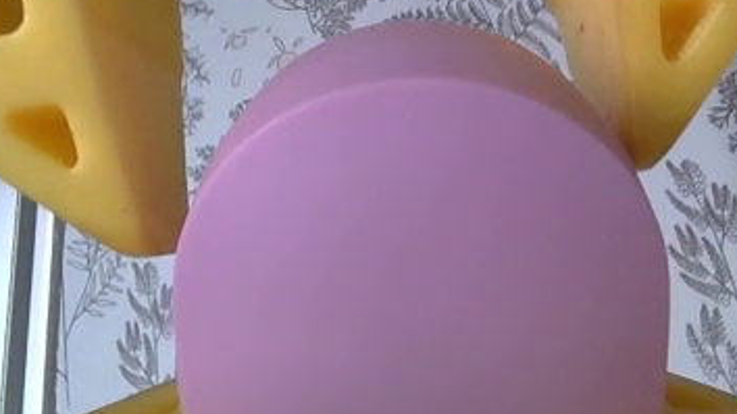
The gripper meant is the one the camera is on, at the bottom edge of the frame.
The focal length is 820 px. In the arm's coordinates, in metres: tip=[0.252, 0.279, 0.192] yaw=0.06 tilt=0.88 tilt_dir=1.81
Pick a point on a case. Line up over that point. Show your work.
Case: at (423, 311)
Where the gripper would land: (418, 410)
Gap right in the picture ≈ 0.008 m
Gap up in the picture ≈ 0.005 m
Picture right, in the arm's axes = (cos(yaw), sin(yaw)) = (cos(0.06), sin(0.06)) = (0.998, 0.060)
Picture up, in the arm's axes = (-sin(yaw), cos(yaw)) = (-0.060, 0.998)
Move = gap right · picture right + gap up · picture up = 0.008 · (0.998, 0.060) + 0.005 · (-0.060, 0.998) = (0.008, 0.005) m
Goal = tip + move = (0.252, 0.279) + (0.008, 0.005) = (0.260, 0.284) m
Distance to move = √(0.008² + 0.005²) = 0.009 m
Lined up already (within 0.02 m)? 0.009 < 0.02, so yes
